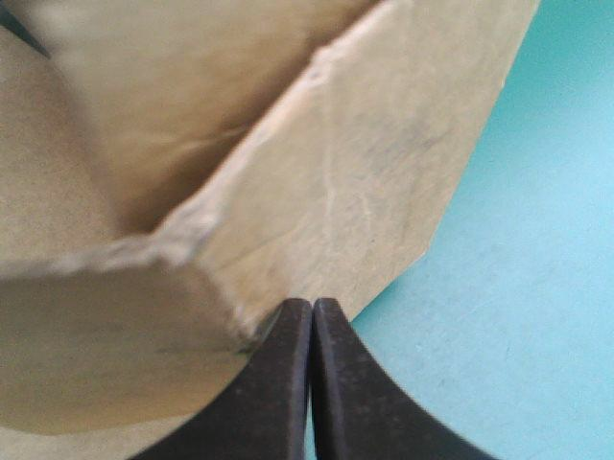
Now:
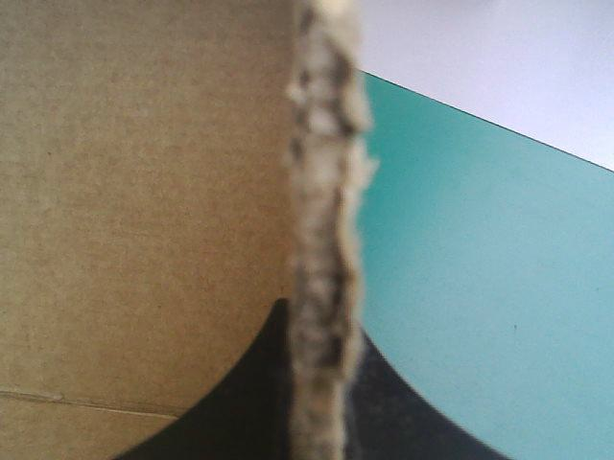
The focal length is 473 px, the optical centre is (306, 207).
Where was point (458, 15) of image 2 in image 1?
out of view
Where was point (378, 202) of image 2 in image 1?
[546, 56]
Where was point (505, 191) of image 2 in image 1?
out of view
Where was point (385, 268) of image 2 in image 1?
[542, 138]
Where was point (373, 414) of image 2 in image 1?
on the gripper
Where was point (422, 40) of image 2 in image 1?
out of view
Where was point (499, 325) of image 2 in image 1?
out of view
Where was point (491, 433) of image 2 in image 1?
out of view
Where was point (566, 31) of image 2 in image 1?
out of view
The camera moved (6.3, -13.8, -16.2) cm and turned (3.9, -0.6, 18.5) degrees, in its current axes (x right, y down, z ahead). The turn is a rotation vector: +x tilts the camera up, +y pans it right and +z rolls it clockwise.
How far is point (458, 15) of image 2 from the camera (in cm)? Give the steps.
In image 1: out of view, so can't triangulate
Depth ≈ 62.1 cm
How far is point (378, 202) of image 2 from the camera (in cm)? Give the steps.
In image 1: (546, 56)
Lens distortion: small
Without the rotation = (546, 56) rotated by (-3.9, 0.6, -18.5) degrees = (492, 22)
Shift in y = 22 − 202 = -180 px
Pixels from centre = 22 − 207 = -185 px
Depth = (focal length × move down − pixels from centre × move ahead) ÷ shift = (473 × (-13.8) − (-185) × (-16.2)) ÷ (-180) = (-6527.4 − 2997) ÷ (-180) = -9524.4 ÷ (-180) = 52.9 cm
